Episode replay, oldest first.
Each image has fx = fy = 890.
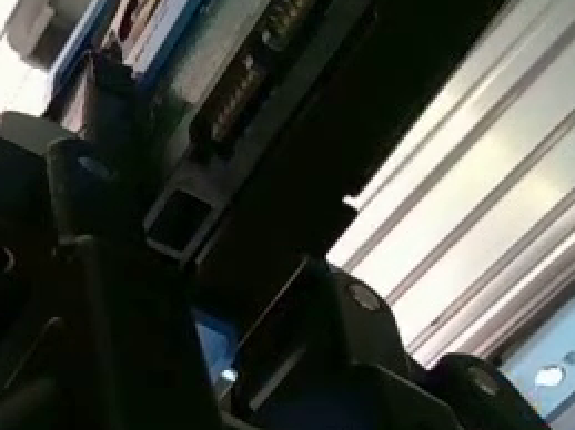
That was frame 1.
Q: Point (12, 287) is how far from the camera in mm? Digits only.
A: 105
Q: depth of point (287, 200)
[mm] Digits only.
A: 123
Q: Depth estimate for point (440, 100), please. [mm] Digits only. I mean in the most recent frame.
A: 527
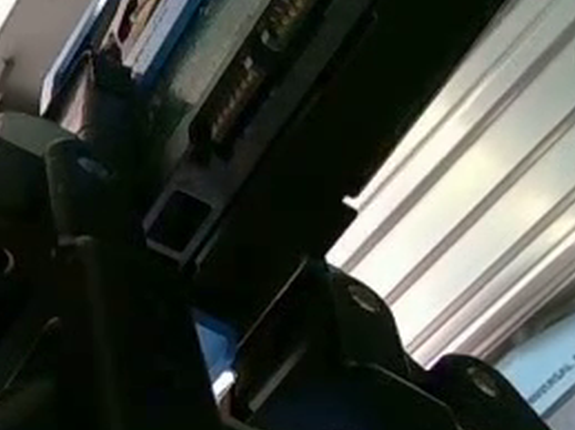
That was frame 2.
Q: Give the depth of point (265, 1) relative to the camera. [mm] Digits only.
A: 122
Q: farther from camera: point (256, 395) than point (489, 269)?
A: no
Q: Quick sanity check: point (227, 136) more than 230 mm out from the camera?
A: no
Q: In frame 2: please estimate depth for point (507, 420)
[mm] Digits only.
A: 121
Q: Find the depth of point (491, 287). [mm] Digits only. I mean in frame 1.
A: 603
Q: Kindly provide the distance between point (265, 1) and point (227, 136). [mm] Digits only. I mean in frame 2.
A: 19
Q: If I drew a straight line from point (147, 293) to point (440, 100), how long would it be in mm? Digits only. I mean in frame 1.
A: 453
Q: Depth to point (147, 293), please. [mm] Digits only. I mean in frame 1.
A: 91
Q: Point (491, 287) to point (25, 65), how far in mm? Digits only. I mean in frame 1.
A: 329
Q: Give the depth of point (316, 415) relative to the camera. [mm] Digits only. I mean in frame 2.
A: 111
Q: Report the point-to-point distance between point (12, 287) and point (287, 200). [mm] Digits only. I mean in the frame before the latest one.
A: 40
